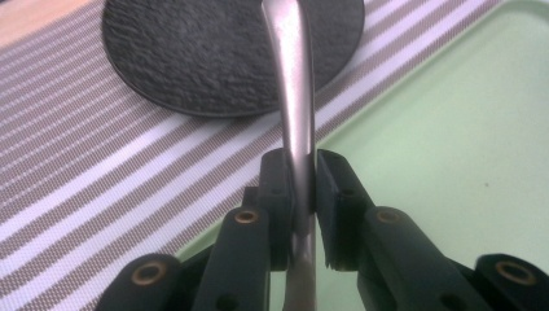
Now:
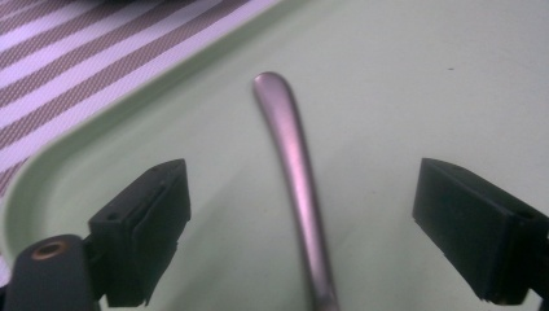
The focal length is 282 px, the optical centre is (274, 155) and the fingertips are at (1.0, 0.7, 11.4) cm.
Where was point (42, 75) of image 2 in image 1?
[164, 176]
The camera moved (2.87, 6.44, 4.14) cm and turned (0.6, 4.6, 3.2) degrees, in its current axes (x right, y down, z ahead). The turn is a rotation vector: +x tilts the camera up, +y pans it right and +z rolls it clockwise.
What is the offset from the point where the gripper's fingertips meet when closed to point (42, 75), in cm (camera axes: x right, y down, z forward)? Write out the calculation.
Match in image 1: (164, 176)
Lens distortion: small
Corrected for the turn = (164, 176) rotated by (-0.6, -4.6, -3.2) degrees = (138, 187)
Parallax in y = 187 - 75 = 112 px
Pixels from centre = 187 - 155 = 32 px
Depth = (focal length * move down - pixels from centre * move ahead) / parallax = (282 * 6.44 - 32 * 4.14) / 112 = (1816.08 - 132.48) / 112 = 1683.6 / 112 = 15.0 cm
Right of the camera ~ -12.5 cm
Down from the camera ~ -4.3 cm
Offset = (right, down, depth) - fingertips = (-12.5, -4.3, 15.0) - (1.0, 0.7, 11.4) = (-13.5, -5.0, 3.6) cm
Would the fingertips close on that exact spot? no
